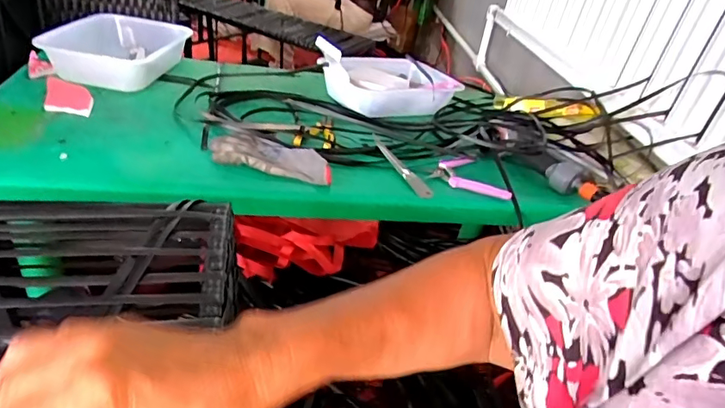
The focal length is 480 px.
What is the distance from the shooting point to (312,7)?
2158 mm

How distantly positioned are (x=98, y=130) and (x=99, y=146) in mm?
54

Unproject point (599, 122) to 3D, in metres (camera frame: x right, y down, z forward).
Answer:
(0.472, -0.160, 0.987)

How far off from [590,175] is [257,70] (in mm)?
708

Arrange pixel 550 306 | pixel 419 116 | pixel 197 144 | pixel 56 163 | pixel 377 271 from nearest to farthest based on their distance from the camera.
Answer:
pixel 550 306
pixel 56 163
pixel 197 144
pixel 419 116
pixel 377 271

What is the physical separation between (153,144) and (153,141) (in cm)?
1.2

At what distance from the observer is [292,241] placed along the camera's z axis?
1109mm

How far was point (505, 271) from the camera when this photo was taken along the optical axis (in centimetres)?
31.5

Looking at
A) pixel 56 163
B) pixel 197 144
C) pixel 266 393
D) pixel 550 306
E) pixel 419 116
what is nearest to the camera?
pixel 266 393

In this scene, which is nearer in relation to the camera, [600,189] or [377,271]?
[600,189]

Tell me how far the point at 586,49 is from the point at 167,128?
103.5cm

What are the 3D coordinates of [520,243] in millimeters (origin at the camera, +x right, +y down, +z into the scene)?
(102, 26, 315)

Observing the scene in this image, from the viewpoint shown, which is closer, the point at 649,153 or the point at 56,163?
the point at 56,163

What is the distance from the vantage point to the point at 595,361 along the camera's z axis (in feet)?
0.81

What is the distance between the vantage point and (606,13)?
123.6cm

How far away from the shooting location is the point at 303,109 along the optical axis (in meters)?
0.95

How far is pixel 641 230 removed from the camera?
0.751 feet

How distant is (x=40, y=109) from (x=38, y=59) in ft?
0.65

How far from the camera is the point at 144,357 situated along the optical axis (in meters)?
0.22

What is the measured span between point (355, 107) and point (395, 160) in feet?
0.78

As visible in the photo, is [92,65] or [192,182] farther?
[92,65]

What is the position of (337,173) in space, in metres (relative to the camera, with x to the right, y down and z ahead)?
(-0.039, -0.047, 0.762)

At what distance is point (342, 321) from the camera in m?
0.29
